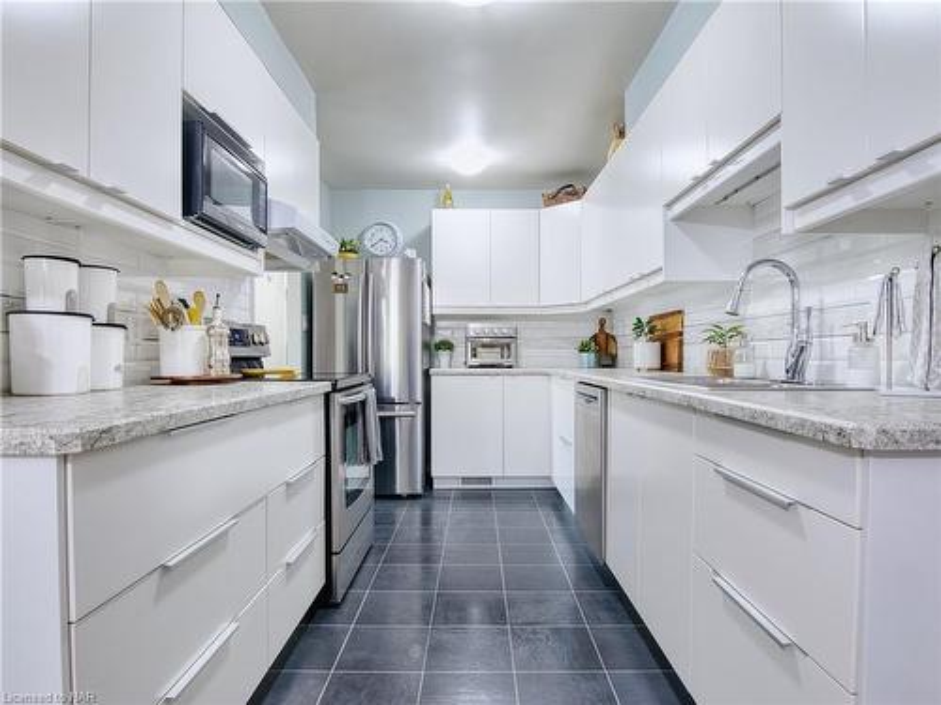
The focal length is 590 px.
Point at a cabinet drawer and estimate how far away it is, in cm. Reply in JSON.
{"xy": [175, 491], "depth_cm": 124.0}
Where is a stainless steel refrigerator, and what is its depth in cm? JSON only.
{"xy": [382, 350], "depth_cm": 407.4}
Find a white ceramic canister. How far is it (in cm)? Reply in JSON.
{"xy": [49, 352], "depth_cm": 150.9}
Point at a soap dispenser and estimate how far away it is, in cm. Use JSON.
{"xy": [862, 358], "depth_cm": 171.6}
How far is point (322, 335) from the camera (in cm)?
423.3
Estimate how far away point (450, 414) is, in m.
4.210
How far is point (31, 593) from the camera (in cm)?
96.5
